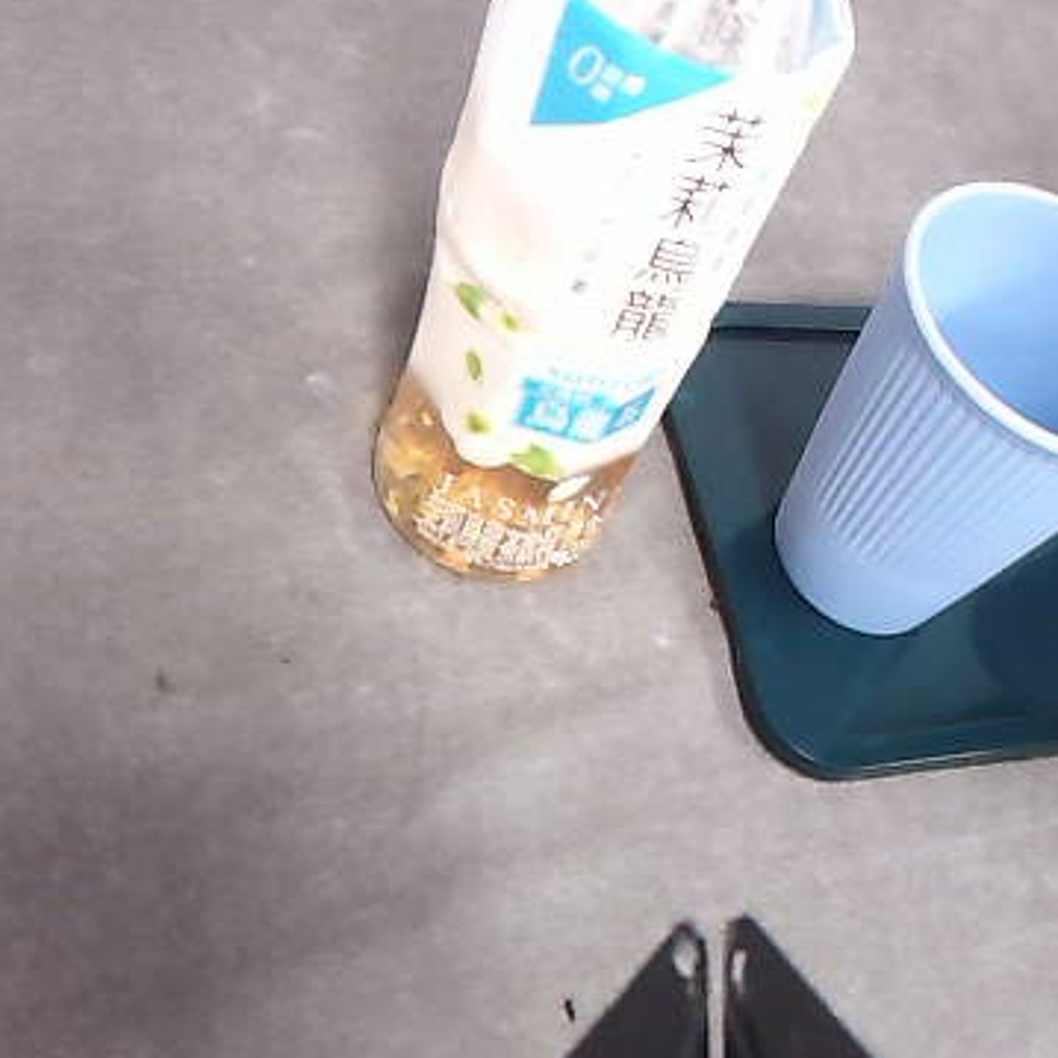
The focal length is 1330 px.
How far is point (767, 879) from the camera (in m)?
0.346
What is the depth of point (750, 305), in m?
0.437
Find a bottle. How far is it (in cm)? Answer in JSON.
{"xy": [658, 72], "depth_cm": 22.5}
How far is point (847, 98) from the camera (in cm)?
51.1
